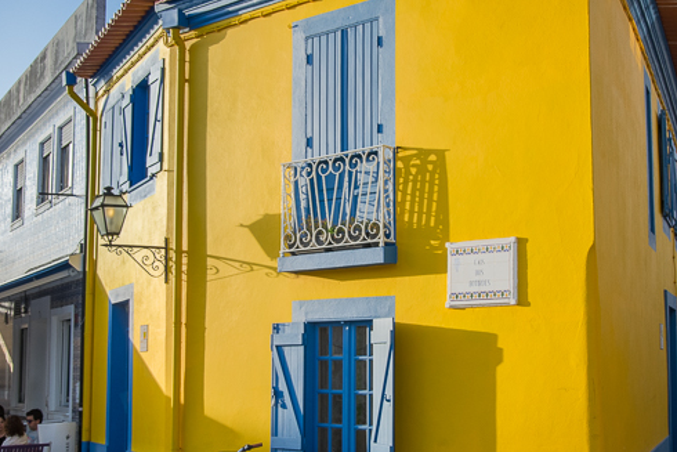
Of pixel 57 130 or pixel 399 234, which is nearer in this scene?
pixel 399 234

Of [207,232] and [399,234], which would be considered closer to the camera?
[399,234]

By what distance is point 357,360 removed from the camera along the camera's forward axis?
8.47m

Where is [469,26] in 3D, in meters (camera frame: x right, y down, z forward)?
(1.12, -1.71, 8.08)

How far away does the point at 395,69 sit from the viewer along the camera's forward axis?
8523 mm

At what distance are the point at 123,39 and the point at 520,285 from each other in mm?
6494

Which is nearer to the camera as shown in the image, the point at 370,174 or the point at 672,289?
the point at 370,174

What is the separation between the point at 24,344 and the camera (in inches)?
662

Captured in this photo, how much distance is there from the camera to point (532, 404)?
24.0ft

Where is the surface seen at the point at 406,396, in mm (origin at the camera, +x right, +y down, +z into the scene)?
(584, 1451, 8013)

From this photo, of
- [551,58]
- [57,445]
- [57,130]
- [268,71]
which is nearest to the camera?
[551,58]

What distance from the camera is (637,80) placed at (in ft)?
33.3

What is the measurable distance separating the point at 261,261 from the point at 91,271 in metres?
4.59

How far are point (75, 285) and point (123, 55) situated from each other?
4019 mm

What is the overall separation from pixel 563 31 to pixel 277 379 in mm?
3942

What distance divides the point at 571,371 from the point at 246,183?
3.85 m

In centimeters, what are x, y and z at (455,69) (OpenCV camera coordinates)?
(101, -135, 813)

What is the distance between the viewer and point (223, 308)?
9.41 meters

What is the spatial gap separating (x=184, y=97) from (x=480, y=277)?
409 centimetres

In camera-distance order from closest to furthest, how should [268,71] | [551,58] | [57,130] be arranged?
[551,58] < [268,71] < [57,130]

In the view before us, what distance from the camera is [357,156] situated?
8.43m

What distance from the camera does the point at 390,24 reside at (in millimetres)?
8603

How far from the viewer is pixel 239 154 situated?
956 cm
